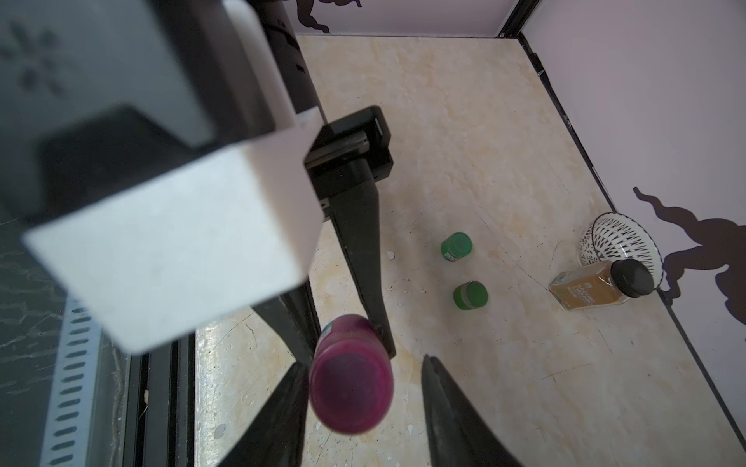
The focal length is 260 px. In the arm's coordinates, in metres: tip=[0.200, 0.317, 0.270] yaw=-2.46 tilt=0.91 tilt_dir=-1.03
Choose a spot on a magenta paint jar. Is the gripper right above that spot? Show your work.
Magenta paint jar: pixel (351, 388)
Going straight down, the gripper lands at: (363, 373)
Error right in the picture ≈ -0.004 m
Error up in the picture ≈ -0.005 m
Picture right, in the arm's axes = (cos(yaw), sin(yaw)) = (cos(-2.46), sin(-2.46)) = (-0.777, -0.630)
Picture up, in the arm's axes = (-sin(yaw), cos(yaw)) = (0.630, -0.777)
Move = error right × picture right + error up × picture up = -0.004 × (-0.777, -0.630) + (-0.005) × (0.630, -0.777) = (0.000, 0.006) m
Target = tip + move = (0.200, 0.317) + (0.000, 0.006) = (0.200, 0.323) m
Length of the move = √(0.000² + 0.006²) = 0.006 m
Lined up (within 0.02 m)? 0.006 < 0.02, so yes
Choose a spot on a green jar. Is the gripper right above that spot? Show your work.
Green jar: pixel (457, 245)
Going straight down, the gripper lands at: (363, 373)
Error right in the picture ≈ 0.172 m
Error up in the picture ≈ 0.139 m
Picture right, in the arm's axes = (cos(yaw), sin(yaw)) = (cos(-2.46), sin(-2.46)) = (-0.777, -0.630)
Picture up, in the arm's axes = (-sin(yaw), cos(yaw)) = (0.630, -0.777)
Move = error right × picture right + error up × picture up = 0.172 × (-0.777, -0.630) + 0.139 × (0.630, -0.777) = (-0.046, -0.216) m
Target = tip + move = (0.200, 0.317) + (-0.046, -0.216) = (0.154, 0.101) m
Length of the move = √((-0.046)² + (-0.216)²) = 0.221 m
Lined up (within 0.02 m)? 0.221 ≥ 0.02, so no
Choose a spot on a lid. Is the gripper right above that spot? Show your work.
Lid: pixel (630, 274)
Going straight down, the gripper lands at: (363, 373)
Error right in the picture ≈ 0.354 m
Error up in the picture ≈ 0.092 m
Picture right, in the arm's axes = (cos(yaw), sin(yaw)) = (cos(-2.46), sin(-2.46)) = (-0.777, -0.630)
Picture up, in the arm's axes = (-sin(yaw), cos(yaw)) = (0.630, -0.777)
Move = error right × picture right + error up × picture up = 0.354 × (-0.777, -0.630) + 0.092 × (0.630, -0.777) = (-0.217, -0.295) m
Target = tip + move = (0.200, 0.317) + (-0.217, -0.295) = (-0.017, 0.022) m
Length of the move = √((-0.217)² + (-0.295)²) = 0.366 m
Lined up (within 0.02 m)? 0.366 ≥ 0.02, so no
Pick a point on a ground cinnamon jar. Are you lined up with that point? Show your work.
Ground cinnamon jar: pixel (607, 283)
Going straight down, the gripper lands at: (363, 373)
Error right in the picture ≈ 0.342 m
Error up in the picture ≈ 0.086 m
Picture right, in the arm's axes = (cos(yaw), sin(yaw)) = (cos(-2.46), sin(-2.46)) = (-0.777, -0.630)
Picture up, in the arm's axes = (-sin(yaw), cos(yaw)) = (0.630, -0.777)
Move = error right × picture right + error up × picture up = 0.342 × (-0.777, -0.630) + 0.086 × (0.630, -0.777) = (-0.212, -0.282) m
Target = tip + move = (0.200, 0.317) + (-0.212, -0.282) = (-0.012, 0.035) m
Length of the move = √((-0.212)² + (-0.282)²) = 0.353 m
Lined up (within 0.02 m)? 0.353 ≥ 0.02, so no
